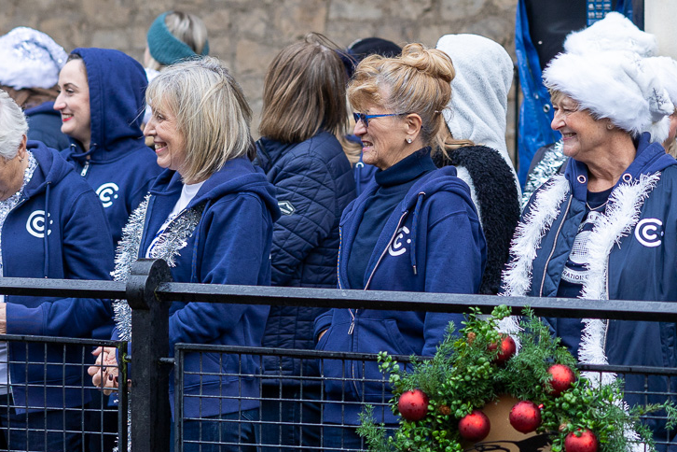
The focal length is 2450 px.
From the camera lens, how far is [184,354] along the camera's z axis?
5.47 m

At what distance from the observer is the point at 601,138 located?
6.11m

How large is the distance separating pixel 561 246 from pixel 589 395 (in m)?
1.15

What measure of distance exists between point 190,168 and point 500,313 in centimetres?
191

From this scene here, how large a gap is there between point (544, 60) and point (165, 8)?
5.30 meters

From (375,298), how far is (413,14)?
10.6 metres

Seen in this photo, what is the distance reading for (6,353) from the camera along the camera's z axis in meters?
6.93

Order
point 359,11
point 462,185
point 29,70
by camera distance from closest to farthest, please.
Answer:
point 462,185 < point 29,70 < point 359,11

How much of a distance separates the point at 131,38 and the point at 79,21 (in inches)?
17.7

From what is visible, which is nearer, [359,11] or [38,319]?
[38,319]

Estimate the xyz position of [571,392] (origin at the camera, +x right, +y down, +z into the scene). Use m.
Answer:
(0.47, 0.33, 4.93)

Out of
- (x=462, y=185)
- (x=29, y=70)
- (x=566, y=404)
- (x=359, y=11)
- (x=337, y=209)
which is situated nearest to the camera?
(x=566, y=404)

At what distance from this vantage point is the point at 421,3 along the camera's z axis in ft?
51.0

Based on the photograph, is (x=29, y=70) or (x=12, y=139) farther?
(x=29, y=70)

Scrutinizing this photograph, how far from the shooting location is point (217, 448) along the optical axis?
20.6 ft

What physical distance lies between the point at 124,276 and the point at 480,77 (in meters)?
1.53

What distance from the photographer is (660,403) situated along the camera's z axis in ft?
16.6

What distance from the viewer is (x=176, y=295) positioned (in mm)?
5307

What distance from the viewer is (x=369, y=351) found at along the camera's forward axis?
6136mm

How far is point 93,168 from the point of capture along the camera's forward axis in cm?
829

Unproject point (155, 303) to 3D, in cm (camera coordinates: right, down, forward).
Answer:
(-40, 17, 533)

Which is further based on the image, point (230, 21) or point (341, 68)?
point (230, 21)

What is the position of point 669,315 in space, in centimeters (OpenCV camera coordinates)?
(64, 17, 476)
